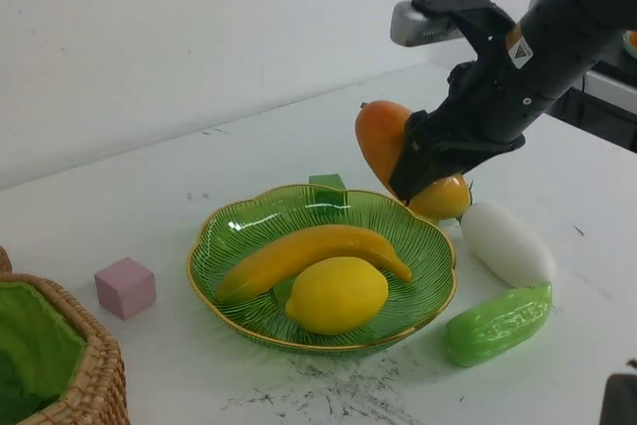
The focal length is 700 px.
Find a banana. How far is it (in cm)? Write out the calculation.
Location: (315, 244)
Edge pixels: (229, 270), (393, 250)
Span in pixels = √((393 − 229)² + (270 − 250)²) = 165 px
Actual span ≈ 15.7 cm
Distance = focal length × actual span ÷ span in pixels = 700 × 15.7 ÷ 165 = 66.6 cm
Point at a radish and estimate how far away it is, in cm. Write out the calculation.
Location: (506, 244)
Edge pixels: (465, 210), (547, 282)
Span in pixels = √((547 − 465)² + (282 − 210)²) = 109 px
Actual span ≈ 11.4 cm
Distance = focal length × actual span ÷ span in pixels = 700 × 11.4 ÷ 109 = 73.2 cm
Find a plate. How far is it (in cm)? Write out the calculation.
Location: (250, 223)
Edge pixels: (189, 256), (455, 282)
Span in pixels = √((455 − 189)² + (282 − 256)²) = 267 px
Actual span ≈ 24.6 cm
Distance = focal length × actual span ÷ span in pixels = 700 × 24.6 ÷ 267 = 64.5 cm
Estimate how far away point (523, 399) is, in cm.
60.0
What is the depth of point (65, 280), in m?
0.645
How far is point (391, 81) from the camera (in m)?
1.126
